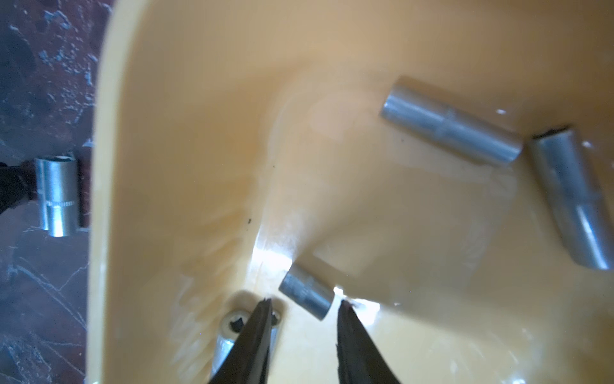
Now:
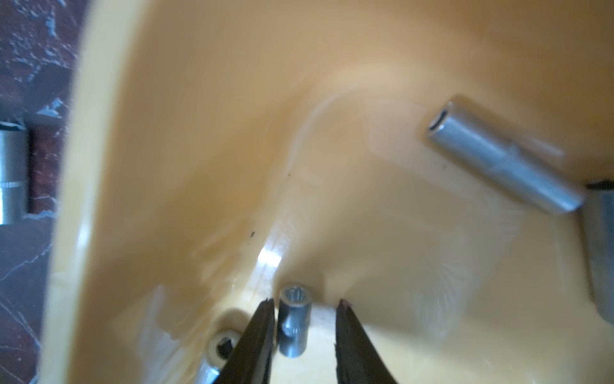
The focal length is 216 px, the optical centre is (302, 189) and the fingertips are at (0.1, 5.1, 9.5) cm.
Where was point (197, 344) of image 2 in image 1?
[212, 324]
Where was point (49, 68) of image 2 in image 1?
[88, 110]
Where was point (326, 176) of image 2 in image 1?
[305, 164]
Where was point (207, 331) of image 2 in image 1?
[220, 311]
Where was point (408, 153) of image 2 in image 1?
[372, 134]
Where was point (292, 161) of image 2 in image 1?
[273, 154]
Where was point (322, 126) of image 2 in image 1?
[295, 122]
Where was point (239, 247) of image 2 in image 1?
[237, 233]
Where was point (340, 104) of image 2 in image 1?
[307, 101]
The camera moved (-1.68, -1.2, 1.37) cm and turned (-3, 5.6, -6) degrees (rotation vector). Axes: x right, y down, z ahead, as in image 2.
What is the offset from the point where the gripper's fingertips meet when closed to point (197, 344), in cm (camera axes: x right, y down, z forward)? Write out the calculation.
Match in image 1: (212, 324)
Lens distortion: small
With the camera's turn undone = (212, 324) rotated by (3, -5.6, 6) degrees = (176, 304)
Parallax in y = 304 − 344 = -40 px
Pixels from centre = 304 − 189 = 115 px
Depth = (focal length × move down − pixels from centre × move ahead) ÷ parallax = (216 × (-1.2) − 115 × 1.37) ÷ (-40) = (-259.2 − 157.55) ÷ (-40) = -416.75 ÷ (-40) = 10.4 cm
Right of the camera ≈ -5.1 cm
Down from the camera ≈ 7.0 cm
Offset = (right, down, depth) − fingertips = (-5.1, 7.0, 10.4) − (0.1, 5.1, 9.5) = (-5.2, 1.9, 0.9) cm
Between the fingers? no
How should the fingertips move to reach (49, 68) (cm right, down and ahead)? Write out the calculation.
Match in image 1: (88, 110)
Lens distortion: small
With the camera's turn undone = (88, 110) rotated by (3, -5.6, 6) degrees = (47, 61)
Parallax in y = 61 − 68 = -7 px, too small to triangulate
Depth ≈ 10.1 cm
Right of the camera ≈ -11.9 cm
Down from the camera ≈ -5.3 cm
Offset = (right, down, depth) − fingertips = (-11.9, -5.3, 10.1) − (0.1, 5.1, 9.5) = (-12.0, -10.4, 0.6) cm
Between the fingers? no
